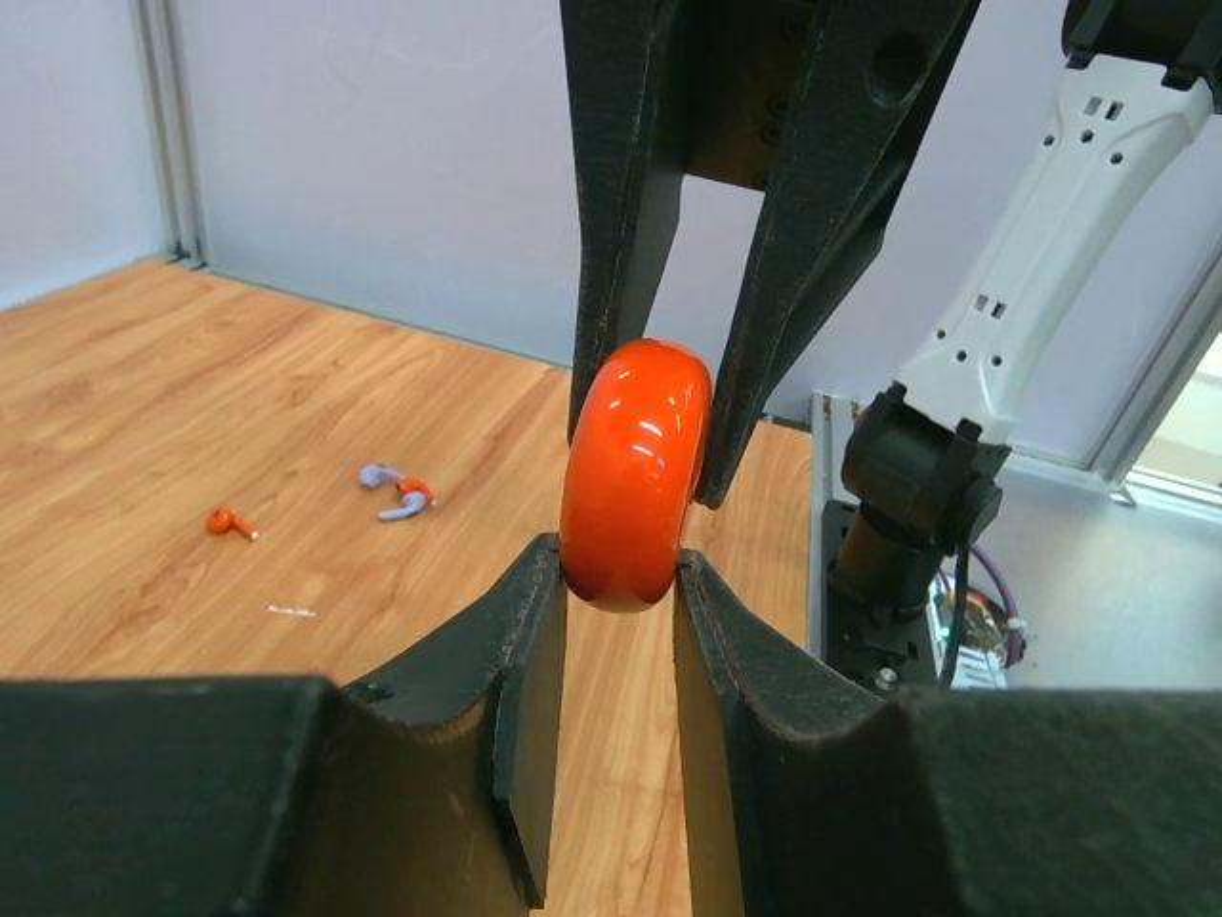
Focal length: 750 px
* **true width of the orange disc seen at [638, 438]:** 0.8 inches
* **the tiny orange-red plastic earbud seen at [222, 520] to the orange disc seen at [638, 438] straight line:** 17.0 inches
* **the orange disc seen at [638, 438] len:** 1.8 inches
* **far object the orange disc seen at [638, 438] vs the tiny orange-red plastic earbud seen at [222, 520]:** The tiny orange-red plastic earbud
